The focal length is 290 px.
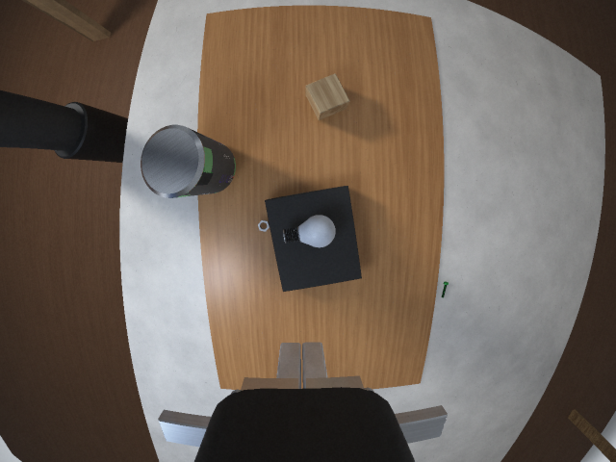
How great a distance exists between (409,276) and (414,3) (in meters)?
0.401

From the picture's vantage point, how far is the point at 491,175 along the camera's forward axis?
351 mm

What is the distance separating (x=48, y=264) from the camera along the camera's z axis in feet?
4.249

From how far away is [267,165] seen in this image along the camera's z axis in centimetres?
34.7

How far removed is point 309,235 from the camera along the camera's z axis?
29.7 cm

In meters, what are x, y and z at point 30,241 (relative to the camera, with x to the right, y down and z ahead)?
(-1.831, 0.067, 1.271)

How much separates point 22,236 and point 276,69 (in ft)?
6.968

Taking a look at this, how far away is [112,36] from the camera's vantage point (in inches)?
42.97

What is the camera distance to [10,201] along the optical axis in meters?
1.226

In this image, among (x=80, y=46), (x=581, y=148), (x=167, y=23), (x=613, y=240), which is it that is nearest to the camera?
(x=167, y=23)

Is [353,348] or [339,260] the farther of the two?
[353,348]

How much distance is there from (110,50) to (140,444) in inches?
105.80

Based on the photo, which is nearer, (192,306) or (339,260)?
(339,260)

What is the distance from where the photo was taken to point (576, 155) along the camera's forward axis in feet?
1.129

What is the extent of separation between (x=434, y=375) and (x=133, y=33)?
1.878 m

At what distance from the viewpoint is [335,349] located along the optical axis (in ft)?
1.271

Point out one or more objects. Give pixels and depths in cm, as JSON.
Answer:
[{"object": "box", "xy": [306, 258], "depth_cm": 33.4}, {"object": "cube", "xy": [326, 96], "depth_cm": 29.8}, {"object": "bulb", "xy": [312, 232], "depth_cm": 29.5}, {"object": "can", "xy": [186, 163], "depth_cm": 22.6}, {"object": "nut", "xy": [261, 228], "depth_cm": 35.3}]

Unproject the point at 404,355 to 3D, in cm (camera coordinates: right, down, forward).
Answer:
(14.6, 18.8, 39.1)
